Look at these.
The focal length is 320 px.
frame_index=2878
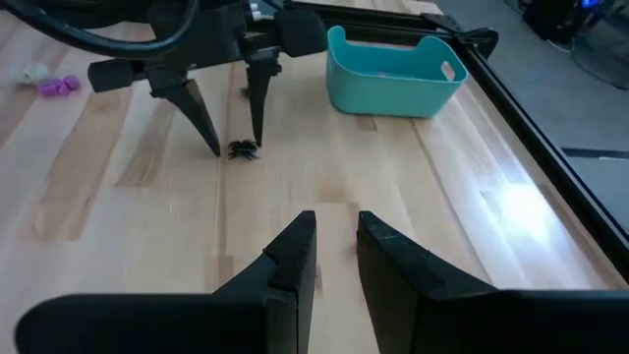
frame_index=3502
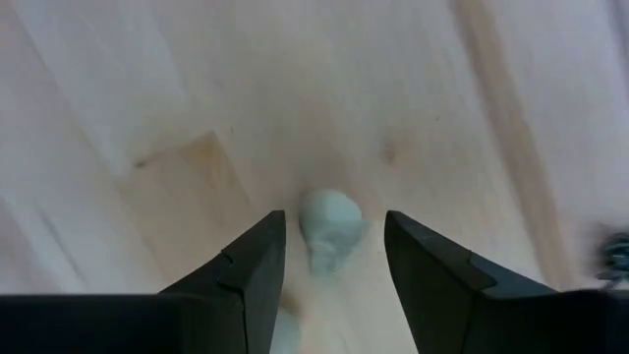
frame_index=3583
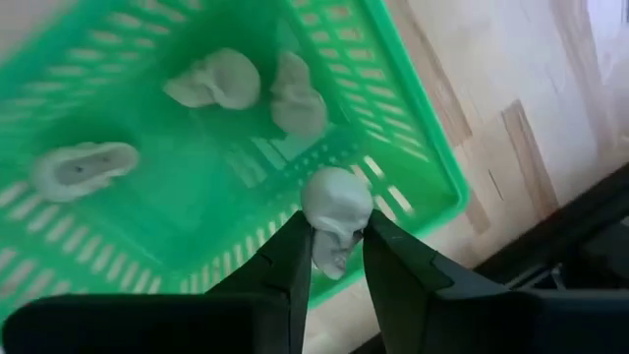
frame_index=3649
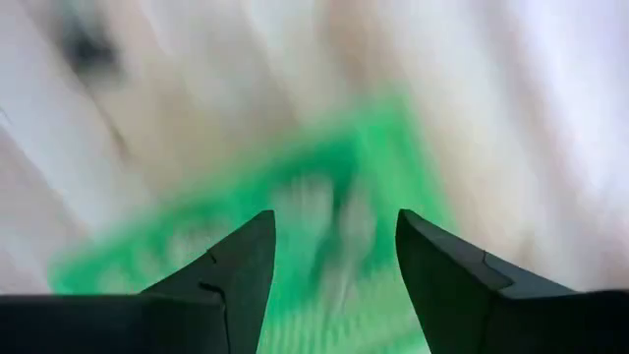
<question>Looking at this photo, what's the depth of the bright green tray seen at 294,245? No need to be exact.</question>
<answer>188 mm.</answer>
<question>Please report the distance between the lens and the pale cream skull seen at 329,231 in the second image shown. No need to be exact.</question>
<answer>114 mm.</answer>
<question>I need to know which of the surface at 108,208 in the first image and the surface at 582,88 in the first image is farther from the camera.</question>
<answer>The surface at 582,88 in the first image.</answer>
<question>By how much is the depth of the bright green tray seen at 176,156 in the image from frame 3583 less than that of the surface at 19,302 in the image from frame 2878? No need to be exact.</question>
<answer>59 mm.</answer>
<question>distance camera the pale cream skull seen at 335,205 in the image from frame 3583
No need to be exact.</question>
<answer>98 mm.</answer>
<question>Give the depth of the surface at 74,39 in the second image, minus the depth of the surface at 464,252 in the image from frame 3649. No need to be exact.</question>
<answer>31 mm.</answer>
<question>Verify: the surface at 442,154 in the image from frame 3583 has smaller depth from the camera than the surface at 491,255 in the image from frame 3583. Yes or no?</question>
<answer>Yes.</answer>
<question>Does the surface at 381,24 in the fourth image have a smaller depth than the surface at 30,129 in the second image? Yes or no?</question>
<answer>No.</answer>
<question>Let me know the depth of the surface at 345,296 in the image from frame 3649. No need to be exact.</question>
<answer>198 mm.</answer>
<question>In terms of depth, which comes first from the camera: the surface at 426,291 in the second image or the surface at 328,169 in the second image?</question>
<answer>The surface at 426,291 in the second image.</answer>
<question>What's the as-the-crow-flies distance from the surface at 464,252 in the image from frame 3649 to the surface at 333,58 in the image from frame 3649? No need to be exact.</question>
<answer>127 mm.</answer>
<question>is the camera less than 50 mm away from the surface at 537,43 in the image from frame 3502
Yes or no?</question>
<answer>No.</answer>
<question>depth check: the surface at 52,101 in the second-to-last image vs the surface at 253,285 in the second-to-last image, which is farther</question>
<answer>The surface at 52,101 in the second-to-last image.</answer>
